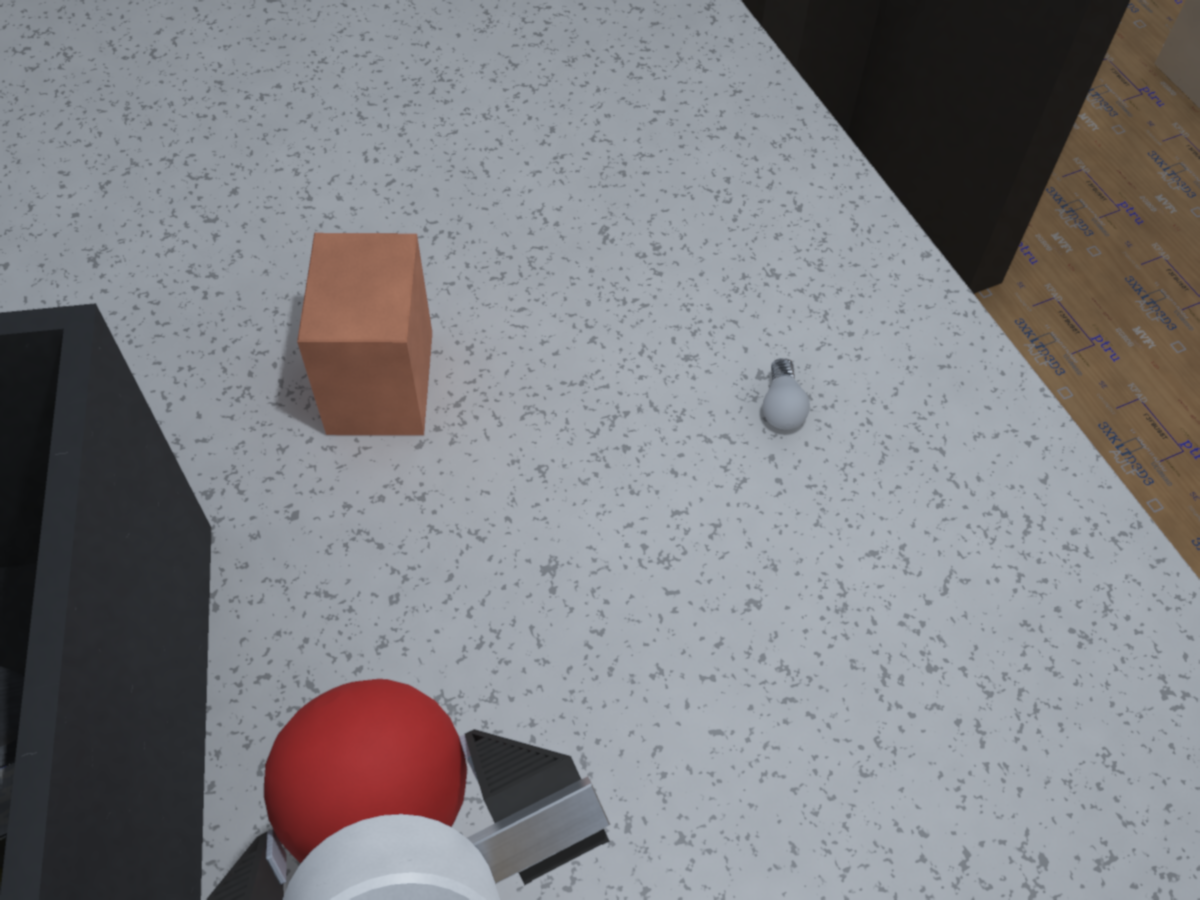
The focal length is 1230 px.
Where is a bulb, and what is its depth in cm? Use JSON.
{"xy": [785, 397], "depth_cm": 61.1}
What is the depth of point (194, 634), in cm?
53.7
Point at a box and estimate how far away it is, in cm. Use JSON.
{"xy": [367, 333], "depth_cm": 55.8}
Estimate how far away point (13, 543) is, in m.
0.559
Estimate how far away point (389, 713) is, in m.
0.398
